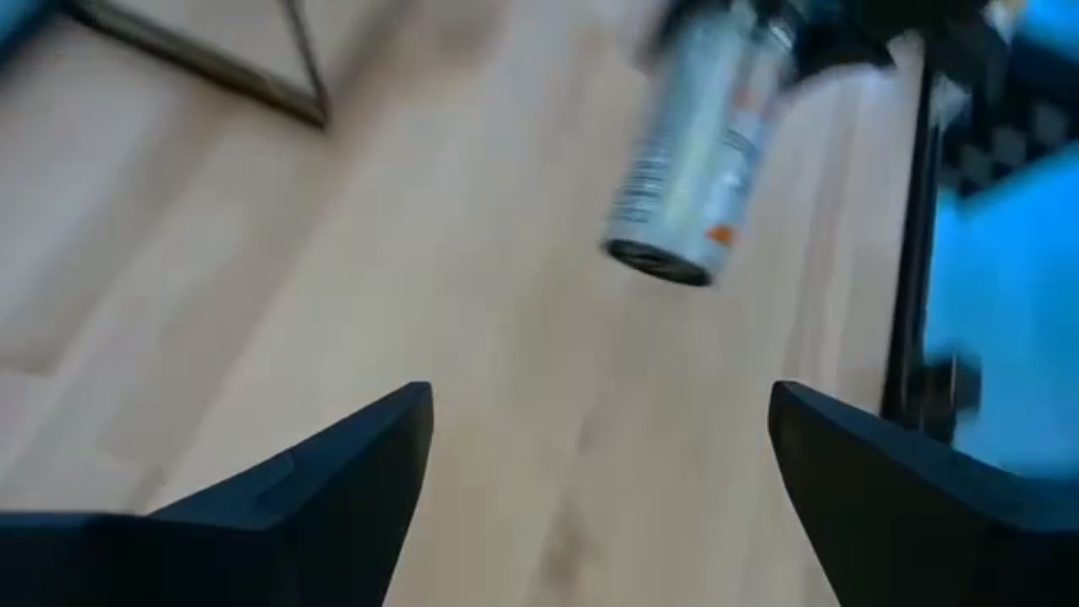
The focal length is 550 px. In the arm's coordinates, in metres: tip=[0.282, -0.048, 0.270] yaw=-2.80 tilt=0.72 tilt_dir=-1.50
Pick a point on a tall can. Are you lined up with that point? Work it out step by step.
Tall can: at (729, 58)
Spot straight below the gripper: (466, 474)
Gap right in the image ≈ 0.083 m
Gap up in the image ≈ 0.157 m
Image right, in the arm's axes = (cos(yaw), sin(yaw)) = (cos(-2.80), sin(-2.80)) = (-0.942, -0.335)
Image up, in the arm's axes = (-sin(yaw), cos(yaw)) = (0.335, -0.942)
Move = gap right × image right + gap up × image up = 0.083 × (-0.942, -0.335) + 0.157 × (0.335, -0.942) = (-0.026, -0.176) m
Target = tip + move = (0.282, -0.048) + (-0.026, -0.176) = (0.256, -0.224) m
Length of the move = √((-0.026)² + (-0.176)²) = 0.178 m
Lined up (within 0.02 m)? 0.178 ≥ 0.02, so no
